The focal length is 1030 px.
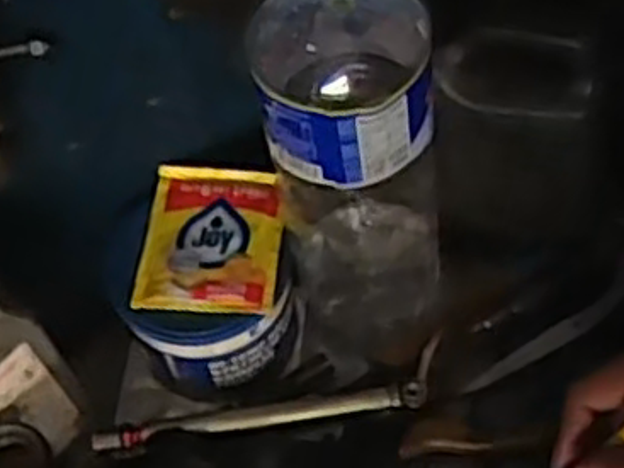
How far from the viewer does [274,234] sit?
60.5cm

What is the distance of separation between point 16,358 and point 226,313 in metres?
0.112

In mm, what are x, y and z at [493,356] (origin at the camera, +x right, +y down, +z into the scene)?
(114, 77, 639)

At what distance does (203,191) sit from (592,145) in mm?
232

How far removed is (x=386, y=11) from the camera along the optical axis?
521 millimetres

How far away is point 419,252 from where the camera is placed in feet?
2.182

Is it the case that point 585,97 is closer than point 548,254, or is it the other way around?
point 585,97

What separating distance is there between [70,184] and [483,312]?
260 millimetres

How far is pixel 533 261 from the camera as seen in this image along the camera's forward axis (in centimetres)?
66.2

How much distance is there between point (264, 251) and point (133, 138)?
0.323ft

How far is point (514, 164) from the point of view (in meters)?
0.596

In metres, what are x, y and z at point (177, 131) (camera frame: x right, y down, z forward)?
(-0.078, -0.060, 0.626)

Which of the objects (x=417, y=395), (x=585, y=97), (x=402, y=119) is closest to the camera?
(x=402, y=119)

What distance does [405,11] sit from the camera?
517mm

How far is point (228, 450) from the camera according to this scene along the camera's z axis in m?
0.614

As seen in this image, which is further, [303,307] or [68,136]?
[303,307]

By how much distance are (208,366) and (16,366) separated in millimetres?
108

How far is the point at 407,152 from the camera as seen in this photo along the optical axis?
509mm

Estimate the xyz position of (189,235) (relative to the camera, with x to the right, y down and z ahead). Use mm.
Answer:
(-70, 1, 614)

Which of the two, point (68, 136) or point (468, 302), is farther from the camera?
point (468, 302)

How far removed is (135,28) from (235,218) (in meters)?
0.126

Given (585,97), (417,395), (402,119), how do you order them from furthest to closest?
(417,395) → (585,97) → (402,119)

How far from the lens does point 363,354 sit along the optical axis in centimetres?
66.2
